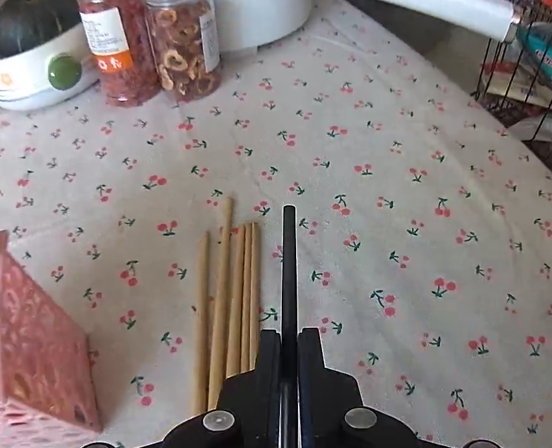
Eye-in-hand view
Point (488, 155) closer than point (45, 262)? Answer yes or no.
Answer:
no
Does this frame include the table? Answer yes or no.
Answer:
yes
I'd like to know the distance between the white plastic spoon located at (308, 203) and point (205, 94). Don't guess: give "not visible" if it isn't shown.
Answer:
not visible
